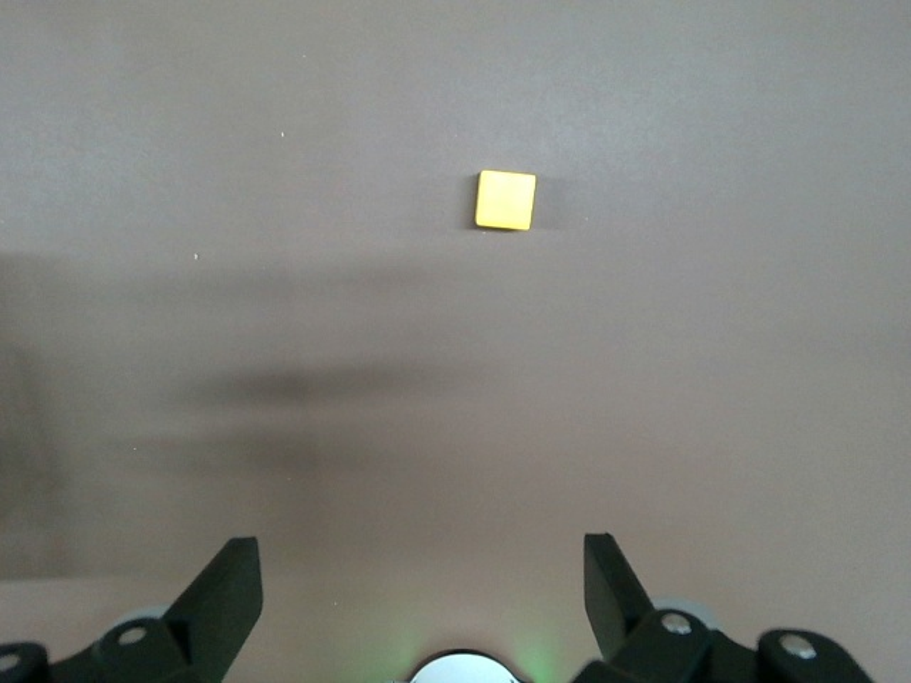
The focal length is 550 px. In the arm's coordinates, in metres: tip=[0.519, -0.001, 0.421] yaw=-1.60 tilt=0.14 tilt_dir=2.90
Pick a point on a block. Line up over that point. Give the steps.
Block: pixel (506, 199)
Going straight down, the gripper lands at: (456, 297)
Offset right in the picture ≈ 0.048 m
Offset up in the picture ≈ 0.099 m
Picture right, in the arm's axes = (cos(yaw), sin(yaw)) = (cos(-1.60), sin(-1.60)) = (-0.029, -1.000)
Picture up, in the arm's axes = (-sin(yaw), cos(yaw)) = (1.000, -0.029)
Move = offset right × picture right + offset up × picture up = 0.048 × (-0.029, -1.000) + 0.099 × (1.000, -0.029) = (0.098, -0.051) m
Target = tip + move = (0.519, -0.001) + (0.098, -0.051) = (0.617, -0.052) m
Distance to move = √(0.098² + (-0.051)²) = 0.110 m
Already lined up (within 0.02 m)? 0.110 ≥ 0.02, so no
